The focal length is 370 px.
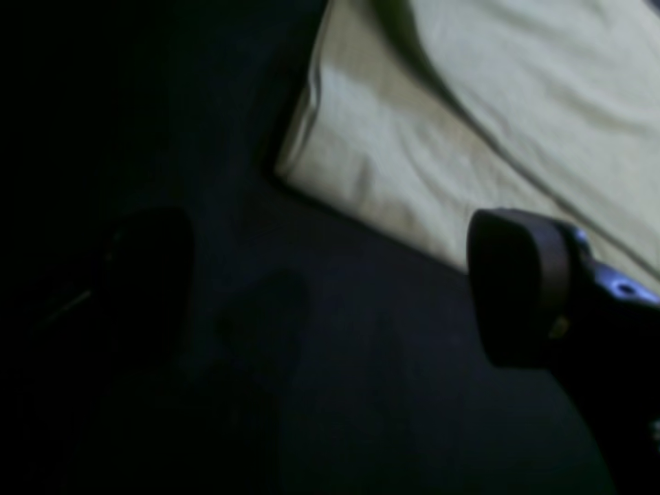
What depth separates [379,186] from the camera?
18.7 centimetres

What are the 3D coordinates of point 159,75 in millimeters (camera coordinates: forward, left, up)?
(151, 68, 69)

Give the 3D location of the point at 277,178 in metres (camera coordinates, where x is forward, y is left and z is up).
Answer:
(0.166, 0.023, 0.030)

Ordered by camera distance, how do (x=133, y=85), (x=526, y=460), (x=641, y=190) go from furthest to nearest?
(x=641, y=190) → (x=526, y=460) → (x=133, y=85)

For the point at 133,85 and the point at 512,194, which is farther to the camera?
the point at 512,194

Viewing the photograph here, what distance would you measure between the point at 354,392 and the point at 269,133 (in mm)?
122

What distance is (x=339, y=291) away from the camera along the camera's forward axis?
0.561ft

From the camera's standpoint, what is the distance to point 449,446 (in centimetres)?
18.4

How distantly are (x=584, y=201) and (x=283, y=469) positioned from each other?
0.277 meters

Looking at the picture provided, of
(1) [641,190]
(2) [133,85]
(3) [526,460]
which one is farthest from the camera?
(1) [641,190]

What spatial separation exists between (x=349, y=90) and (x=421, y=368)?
143mm

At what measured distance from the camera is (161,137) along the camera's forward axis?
0.487ft

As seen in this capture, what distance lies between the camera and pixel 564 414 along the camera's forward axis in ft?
0.722

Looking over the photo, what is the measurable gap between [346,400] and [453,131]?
0.512ft

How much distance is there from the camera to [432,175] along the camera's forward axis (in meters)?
0.203

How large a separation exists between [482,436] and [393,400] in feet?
0.197

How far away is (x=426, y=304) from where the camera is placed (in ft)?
0.624

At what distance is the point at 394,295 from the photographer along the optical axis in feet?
0.599

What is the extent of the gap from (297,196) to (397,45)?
0.107m

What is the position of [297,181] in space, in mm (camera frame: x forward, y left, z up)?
(170, 15, 30)

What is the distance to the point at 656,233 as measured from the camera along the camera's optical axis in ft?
1.072

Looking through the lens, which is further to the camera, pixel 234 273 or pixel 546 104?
pixel 546 104

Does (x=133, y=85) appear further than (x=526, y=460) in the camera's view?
No
